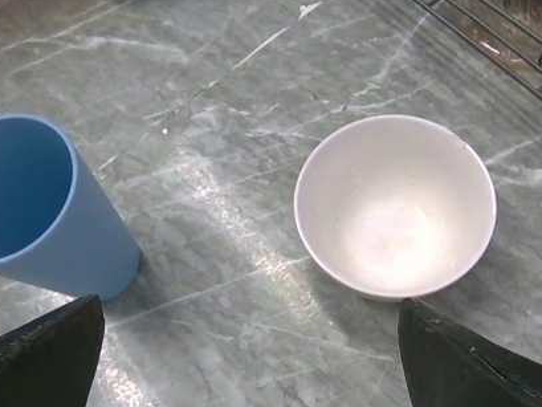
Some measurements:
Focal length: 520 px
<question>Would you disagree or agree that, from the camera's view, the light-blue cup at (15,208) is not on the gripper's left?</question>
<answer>Disagree</answer>
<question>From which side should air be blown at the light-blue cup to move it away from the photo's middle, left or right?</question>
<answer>Right</answer>
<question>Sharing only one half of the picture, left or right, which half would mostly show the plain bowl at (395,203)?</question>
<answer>Right</answer>
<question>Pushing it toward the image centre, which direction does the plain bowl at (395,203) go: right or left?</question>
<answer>Left</answer>
